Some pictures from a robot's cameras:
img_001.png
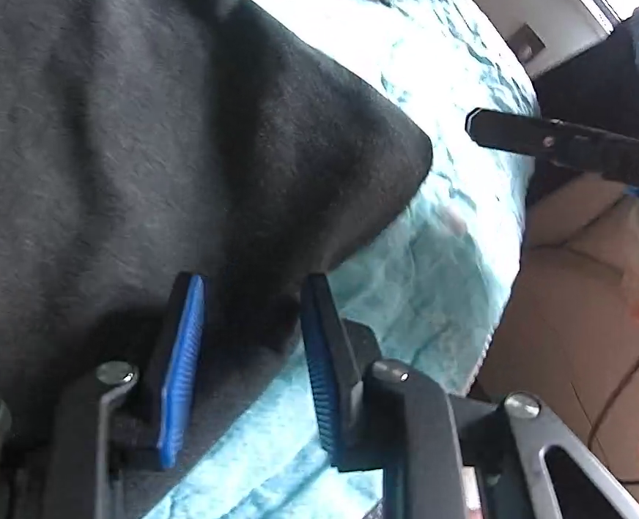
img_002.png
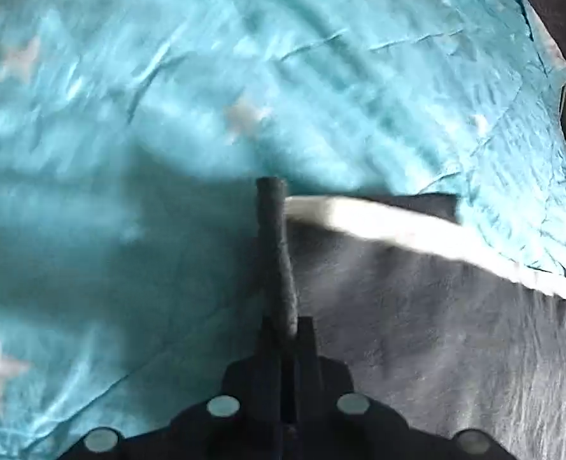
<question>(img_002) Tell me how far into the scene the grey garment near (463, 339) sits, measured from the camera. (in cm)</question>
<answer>17.2</answer>
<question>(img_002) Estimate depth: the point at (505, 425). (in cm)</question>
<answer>17.7</answer>
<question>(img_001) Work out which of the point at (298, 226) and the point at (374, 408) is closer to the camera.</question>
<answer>point at (374, 408)</answer>
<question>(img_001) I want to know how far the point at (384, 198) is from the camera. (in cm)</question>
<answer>17.9</answer>
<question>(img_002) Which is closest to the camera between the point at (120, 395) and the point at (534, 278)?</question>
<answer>point at (120, 395)</answer>
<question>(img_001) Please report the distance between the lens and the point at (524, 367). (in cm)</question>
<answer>54.7</answer>
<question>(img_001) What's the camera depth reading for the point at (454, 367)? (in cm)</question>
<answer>20.1</answer>
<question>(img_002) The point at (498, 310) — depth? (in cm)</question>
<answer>19.8</answer>
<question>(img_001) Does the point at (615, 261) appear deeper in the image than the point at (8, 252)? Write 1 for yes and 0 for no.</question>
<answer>1</answer>
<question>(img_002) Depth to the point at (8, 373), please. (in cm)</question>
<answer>9.0</answer>
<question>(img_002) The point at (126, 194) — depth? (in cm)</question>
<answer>12.4</answer>
